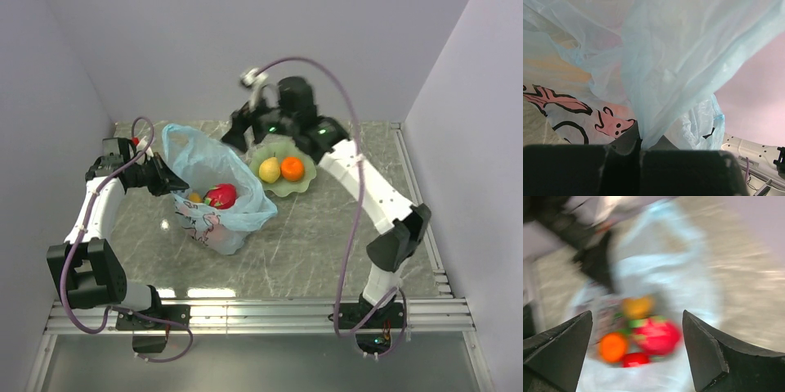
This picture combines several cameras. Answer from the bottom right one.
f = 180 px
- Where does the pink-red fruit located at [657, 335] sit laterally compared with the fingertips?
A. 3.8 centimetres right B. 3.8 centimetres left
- A
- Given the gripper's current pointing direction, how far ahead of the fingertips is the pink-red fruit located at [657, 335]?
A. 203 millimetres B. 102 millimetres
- B
